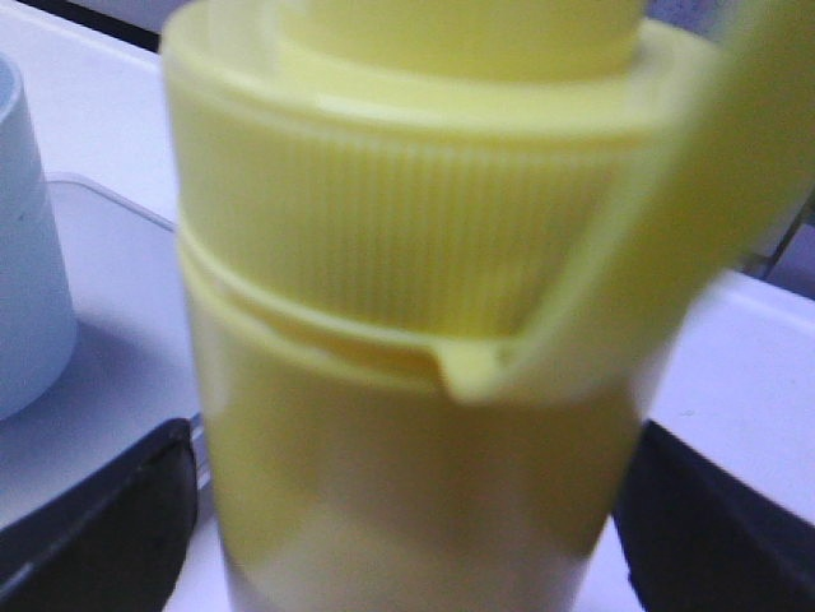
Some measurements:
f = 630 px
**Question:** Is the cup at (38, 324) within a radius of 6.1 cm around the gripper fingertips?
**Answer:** Nope

